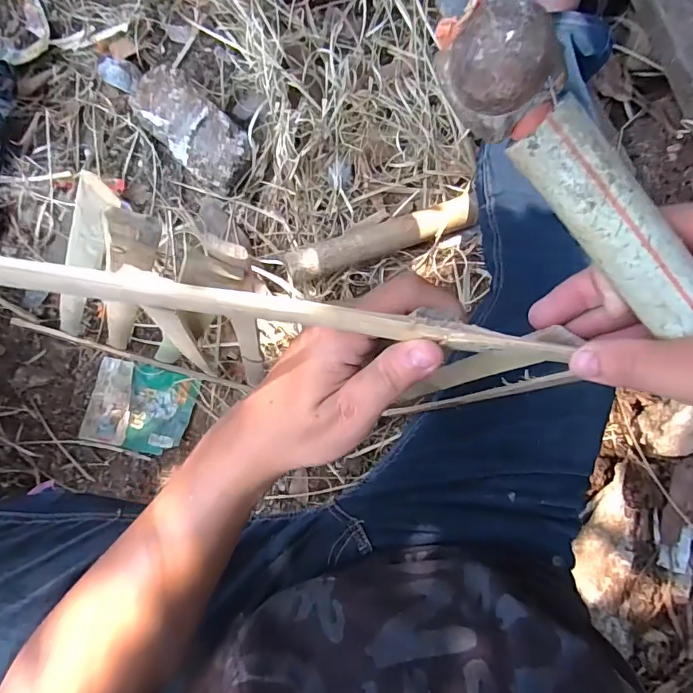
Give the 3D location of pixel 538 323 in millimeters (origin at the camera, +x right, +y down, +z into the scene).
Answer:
(87, -10, 211)

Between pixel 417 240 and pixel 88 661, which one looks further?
pixel 417 240

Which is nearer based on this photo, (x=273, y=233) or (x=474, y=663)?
(x=474, y=663)

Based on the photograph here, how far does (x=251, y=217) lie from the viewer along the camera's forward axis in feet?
2.16

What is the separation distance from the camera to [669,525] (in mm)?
691

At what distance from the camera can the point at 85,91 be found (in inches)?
25.78

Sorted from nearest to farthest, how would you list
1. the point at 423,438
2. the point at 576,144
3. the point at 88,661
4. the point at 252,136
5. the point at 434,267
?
the point at 576,144 → the point at 88,661 → the point at 423,438 → the point at 252,136 → the point at 434,267

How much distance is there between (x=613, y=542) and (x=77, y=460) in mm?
793

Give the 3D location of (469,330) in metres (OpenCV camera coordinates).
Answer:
(0.050, -0.006, 0.189)

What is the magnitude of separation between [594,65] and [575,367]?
0.61m

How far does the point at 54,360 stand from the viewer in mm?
645

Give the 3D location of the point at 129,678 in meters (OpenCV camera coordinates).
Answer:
(-0.116, 0.178, 0.249)

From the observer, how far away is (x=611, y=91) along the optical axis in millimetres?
696

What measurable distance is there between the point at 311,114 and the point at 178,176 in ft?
0.71

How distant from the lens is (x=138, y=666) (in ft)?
0.83

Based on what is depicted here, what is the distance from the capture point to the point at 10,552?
1.130ft

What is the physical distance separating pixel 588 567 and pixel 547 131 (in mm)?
729

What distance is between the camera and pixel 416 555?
366 millimetres

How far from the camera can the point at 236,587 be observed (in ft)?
1.21

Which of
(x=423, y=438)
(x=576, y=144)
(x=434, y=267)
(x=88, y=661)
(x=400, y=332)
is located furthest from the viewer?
(x=434, y=267)

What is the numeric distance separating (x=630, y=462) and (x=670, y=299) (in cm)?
65.8

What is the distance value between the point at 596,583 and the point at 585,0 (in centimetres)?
82.3
